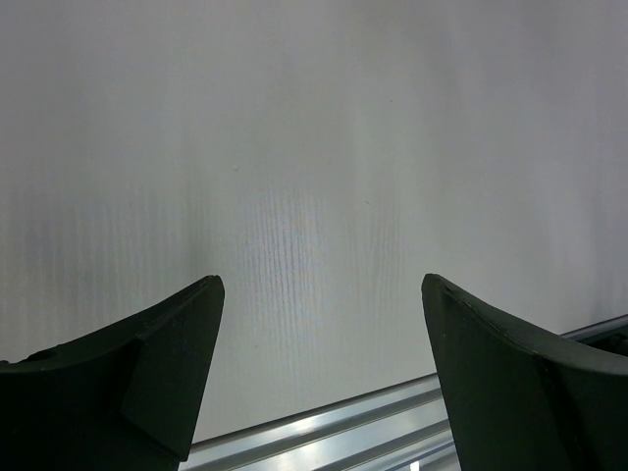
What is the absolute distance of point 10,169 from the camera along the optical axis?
0.18 m

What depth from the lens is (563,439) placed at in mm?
62

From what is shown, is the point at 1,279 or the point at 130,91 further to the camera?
the point at 130,91

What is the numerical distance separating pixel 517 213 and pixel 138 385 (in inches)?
14.57

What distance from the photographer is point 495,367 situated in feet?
0.28

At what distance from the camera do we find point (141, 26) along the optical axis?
20.9cm

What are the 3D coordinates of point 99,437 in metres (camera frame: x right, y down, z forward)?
(-0.041, 0.038, 0.072)

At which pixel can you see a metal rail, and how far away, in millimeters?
(343,423), 278 millimeters

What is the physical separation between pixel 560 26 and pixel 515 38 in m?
0.08

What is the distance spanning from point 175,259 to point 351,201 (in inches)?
4.99

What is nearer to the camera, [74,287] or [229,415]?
[74,287]

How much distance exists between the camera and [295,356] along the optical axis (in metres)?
0.26

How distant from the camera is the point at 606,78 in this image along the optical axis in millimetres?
439

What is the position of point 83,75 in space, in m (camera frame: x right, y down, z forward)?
(-0.122, -0.084, 0.197)

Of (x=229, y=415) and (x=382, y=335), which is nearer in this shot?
(x=229, y=415)

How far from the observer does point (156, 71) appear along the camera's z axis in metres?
0.21

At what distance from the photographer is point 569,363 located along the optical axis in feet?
0.21

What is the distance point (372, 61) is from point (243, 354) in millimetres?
226
